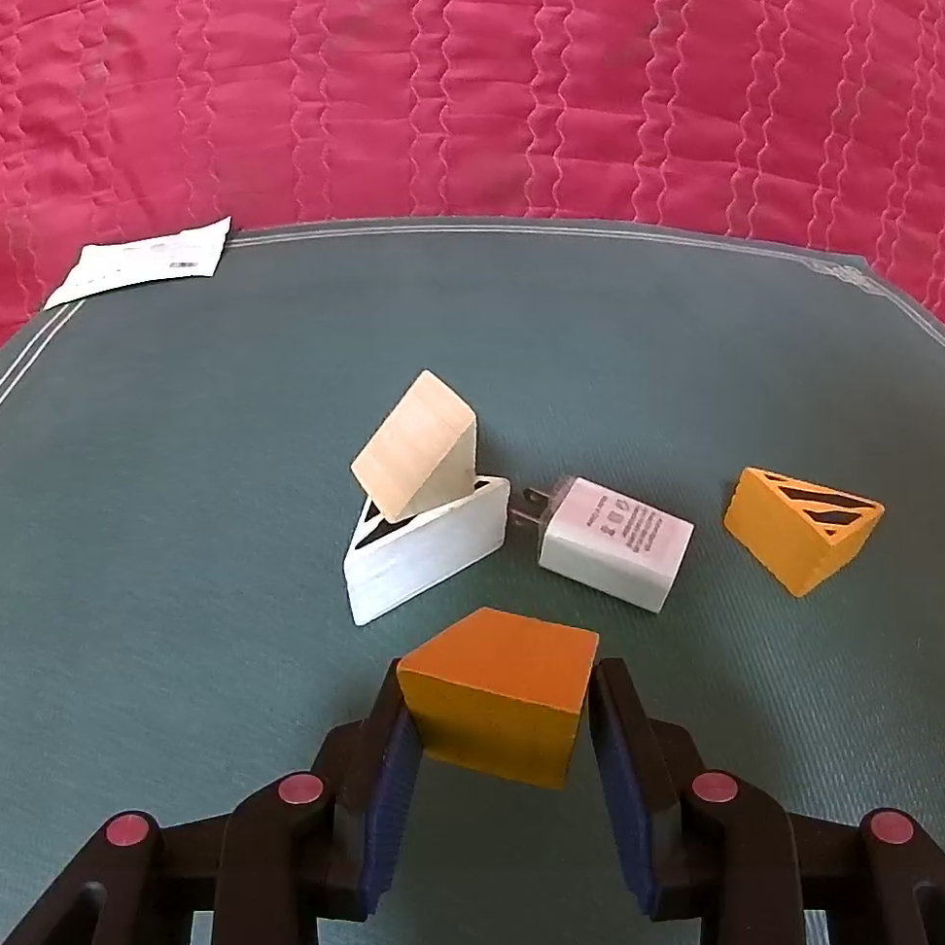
[request] Give me the width of the orange block, please.
[reply] 3 centimetres or so.
[request] What depth does the camera see the white charger at?
[reply] Its depth is about 18 centimetres.
[request] Of the white wedge at (428, 555) and the printed paper slip, which sits deeper in the scene?
[reply] It's the printed paper slip.
[request] Between the orange block and the bare wood wedge at (412, 440), which is nearer the lens?
[reply] The orange block sits closer.
[request] Which is farther away in this picture, the quilted pink bedspread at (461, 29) or the green mat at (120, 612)?
[reply] The quilted pink bedspread is further.
